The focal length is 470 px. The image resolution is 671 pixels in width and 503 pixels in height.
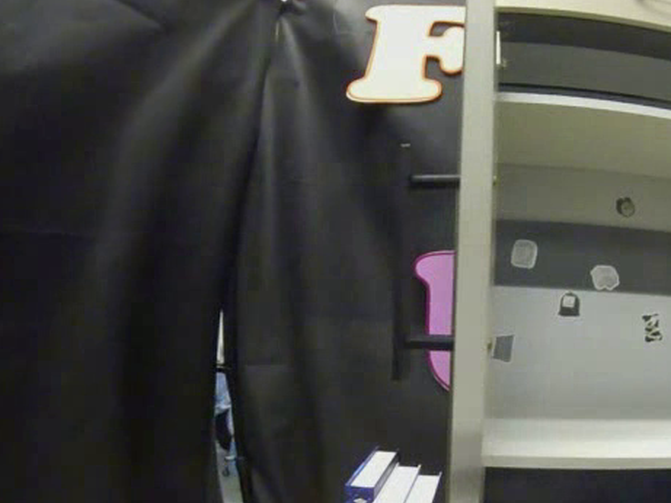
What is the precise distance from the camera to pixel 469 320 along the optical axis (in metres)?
0.20

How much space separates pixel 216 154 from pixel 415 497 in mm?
653

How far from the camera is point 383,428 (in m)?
0.77

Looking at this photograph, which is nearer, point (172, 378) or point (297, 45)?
point (172, 378)

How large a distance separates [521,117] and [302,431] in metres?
0.68

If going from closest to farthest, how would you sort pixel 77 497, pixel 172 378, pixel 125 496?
pixel 77 497 → pixel 125 496 → pixel 172 378

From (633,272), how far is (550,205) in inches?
7.07

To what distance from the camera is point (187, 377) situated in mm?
651

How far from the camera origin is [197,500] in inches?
24.33

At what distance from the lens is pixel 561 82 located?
683 millimetres

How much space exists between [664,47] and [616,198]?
0.999 feet

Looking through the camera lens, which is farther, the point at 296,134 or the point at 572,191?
the point at 296,134

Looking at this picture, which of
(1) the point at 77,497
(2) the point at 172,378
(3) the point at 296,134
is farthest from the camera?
(3) the point at 296,134

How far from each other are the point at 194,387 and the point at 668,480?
78.2 centimetres

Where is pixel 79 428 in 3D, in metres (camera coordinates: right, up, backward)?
(-0.306, -0.194, -0.440)

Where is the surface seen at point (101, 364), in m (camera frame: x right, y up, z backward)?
(-0.284, -0.126, -0.488)

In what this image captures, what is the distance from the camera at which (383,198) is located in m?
0.83

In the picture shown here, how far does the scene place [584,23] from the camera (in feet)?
1.59

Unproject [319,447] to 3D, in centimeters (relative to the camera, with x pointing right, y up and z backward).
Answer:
(-4.3, -40.1, -78.7)

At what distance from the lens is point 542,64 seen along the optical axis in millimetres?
637

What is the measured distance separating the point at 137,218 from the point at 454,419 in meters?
0.52

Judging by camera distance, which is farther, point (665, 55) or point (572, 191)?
point (572, 191)

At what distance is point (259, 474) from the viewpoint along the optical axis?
2.485 feet
